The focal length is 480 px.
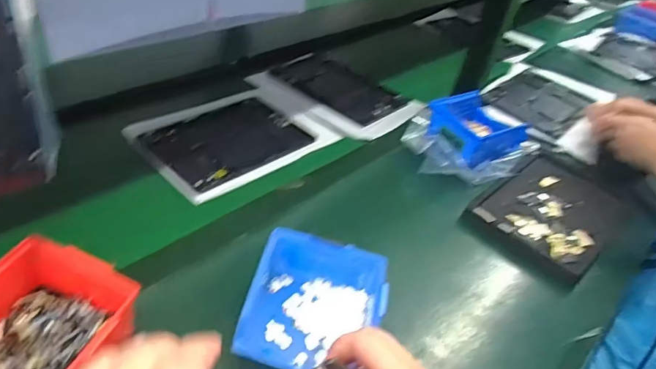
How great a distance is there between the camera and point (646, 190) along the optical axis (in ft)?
2.25

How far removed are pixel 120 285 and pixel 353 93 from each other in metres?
0.62

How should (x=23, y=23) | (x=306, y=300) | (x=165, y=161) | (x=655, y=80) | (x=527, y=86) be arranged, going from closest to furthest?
(x=23, y=23) < (x=306, y=300) < (x=165, y=161) < (x=527, y=86) < (x=655, y=80)

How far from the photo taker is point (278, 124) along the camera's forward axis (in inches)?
30.82

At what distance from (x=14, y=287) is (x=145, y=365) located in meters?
0.32

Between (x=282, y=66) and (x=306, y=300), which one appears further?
(x=282, y=66)

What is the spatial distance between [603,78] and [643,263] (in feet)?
2.10

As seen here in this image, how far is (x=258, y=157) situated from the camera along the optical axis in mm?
701

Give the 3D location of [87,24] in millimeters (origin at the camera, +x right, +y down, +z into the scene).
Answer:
(-461, -306, 873)

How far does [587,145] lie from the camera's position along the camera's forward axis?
0.88 meters

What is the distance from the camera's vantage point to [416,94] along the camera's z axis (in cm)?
92.2

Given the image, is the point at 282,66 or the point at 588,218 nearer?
the point at 588,218

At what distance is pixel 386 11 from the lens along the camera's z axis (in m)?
1.89

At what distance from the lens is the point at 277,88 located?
2.818 feet

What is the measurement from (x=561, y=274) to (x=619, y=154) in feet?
0.92

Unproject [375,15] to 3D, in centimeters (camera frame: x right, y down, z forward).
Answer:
(18.1, -67.0, 192.2)

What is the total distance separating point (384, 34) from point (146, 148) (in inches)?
31.62

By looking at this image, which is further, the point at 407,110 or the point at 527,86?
the point at 527,86

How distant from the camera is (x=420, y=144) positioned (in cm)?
72.9

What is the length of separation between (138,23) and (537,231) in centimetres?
79.0

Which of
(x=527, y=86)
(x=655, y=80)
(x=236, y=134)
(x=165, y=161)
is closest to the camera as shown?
(x=165, y=161)

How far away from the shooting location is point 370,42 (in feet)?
4.15

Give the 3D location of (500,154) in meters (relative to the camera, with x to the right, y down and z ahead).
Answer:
(0.277, -0.048, 0.807)
